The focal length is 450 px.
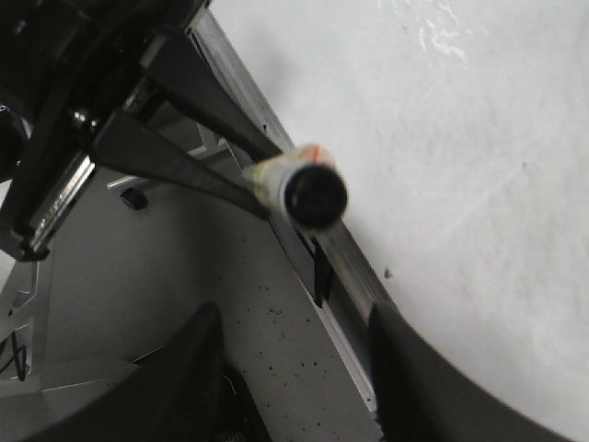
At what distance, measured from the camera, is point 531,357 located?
7.68 inches

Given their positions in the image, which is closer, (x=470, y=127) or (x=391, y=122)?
(x=470, y=127)

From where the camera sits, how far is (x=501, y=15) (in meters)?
0.203

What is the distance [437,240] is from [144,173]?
0.140m

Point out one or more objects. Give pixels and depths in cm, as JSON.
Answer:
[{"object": "speckled grey floor", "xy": [267, 340], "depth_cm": 108.7}]

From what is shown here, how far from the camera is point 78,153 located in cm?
18.3

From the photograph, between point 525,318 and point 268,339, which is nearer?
point 525,318

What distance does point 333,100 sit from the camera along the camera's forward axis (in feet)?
0.869

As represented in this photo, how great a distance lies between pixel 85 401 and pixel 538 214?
0.566 meters

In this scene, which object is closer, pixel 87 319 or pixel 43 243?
pixel 43 243

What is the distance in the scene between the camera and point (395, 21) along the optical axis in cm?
23.7

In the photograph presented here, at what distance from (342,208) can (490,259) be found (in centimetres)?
13.6

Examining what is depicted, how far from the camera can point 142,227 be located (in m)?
1.227

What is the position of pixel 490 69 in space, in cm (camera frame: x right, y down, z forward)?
(8.7, -6.4, 20.6)

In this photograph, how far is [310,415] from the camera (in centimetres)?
101.1

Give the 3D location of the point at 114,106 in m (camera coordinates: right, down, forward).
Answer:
(-0.070, -0.040, 0.173)

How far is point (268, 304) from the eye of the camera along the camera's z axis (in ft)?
3.669
